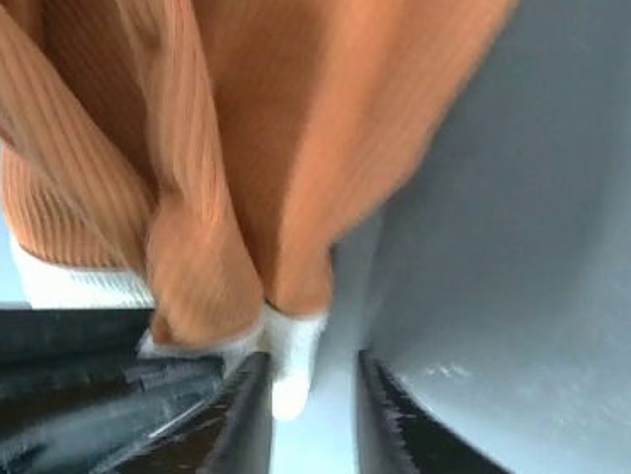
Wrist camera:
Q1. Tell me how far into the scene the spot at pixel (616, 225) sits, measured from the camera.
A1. approx. 0.110 m

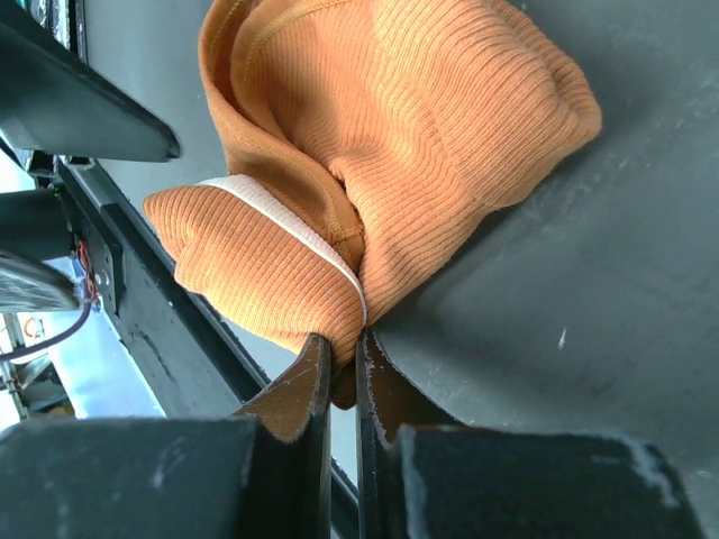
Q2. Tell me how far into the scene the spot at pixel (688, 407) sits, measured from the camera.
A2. approx. 0.090 m

